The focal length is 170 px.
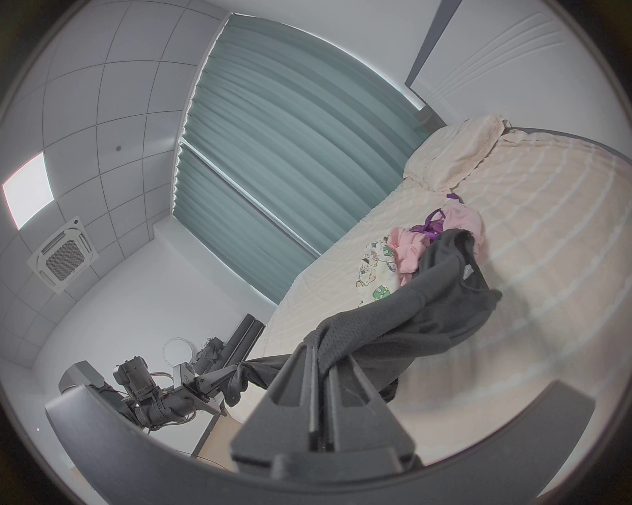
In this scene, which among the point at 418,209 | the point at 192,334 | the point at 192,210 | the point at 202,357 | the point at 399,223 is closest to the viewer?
the point at 418,209

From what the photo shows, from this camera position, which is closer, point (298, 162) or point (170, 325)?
point (298, 162)

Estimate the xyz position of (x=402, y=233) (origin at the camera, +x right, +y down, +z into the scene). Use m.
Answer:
(0.258, -0.058, 0.472)

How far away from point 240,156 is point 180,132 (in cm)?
115.7

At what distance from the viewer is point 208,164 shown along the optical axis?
6.139 ft

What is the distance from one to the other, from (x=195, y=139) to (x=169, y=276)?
2251 mm

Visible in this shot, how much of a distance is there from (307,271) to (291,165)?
1098mm

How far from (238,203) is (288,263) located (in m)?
1.075

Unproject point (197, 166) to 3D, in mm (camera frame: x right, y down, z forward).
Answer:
(-1642, -1204, 1942)

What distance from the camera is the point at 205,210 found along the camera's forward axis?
93.00 inches

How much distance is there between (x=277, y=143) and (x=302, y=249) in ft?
4.165

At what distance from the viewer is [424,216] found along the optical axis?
1.851 ft

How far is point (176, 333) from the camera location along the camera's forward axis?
2.090 metres

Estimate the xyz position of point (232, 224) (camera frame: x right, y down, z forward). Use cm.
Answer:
(-122.6, -42.0, 235.3)

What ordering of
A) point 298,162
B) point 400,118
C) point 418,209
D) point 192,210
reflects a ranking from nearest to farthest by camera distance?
point 418,209, point 400,118, point 298,162, point 192,210

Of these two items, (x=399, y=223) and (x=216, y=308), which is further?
(x=216, y=308)

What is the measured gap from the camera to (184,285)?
247.9 cm

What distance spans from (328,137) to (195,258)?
2840 mm

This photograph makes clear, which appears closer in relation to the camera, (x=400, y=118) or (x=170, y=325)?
(x=400, y=118)

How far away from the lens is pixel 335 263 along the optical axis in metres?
1.143

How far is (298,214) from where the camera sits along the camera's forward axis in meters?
1.926

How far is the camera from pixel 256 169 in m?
1.746

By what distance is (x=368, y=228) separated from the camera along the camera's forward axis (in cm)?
104.8
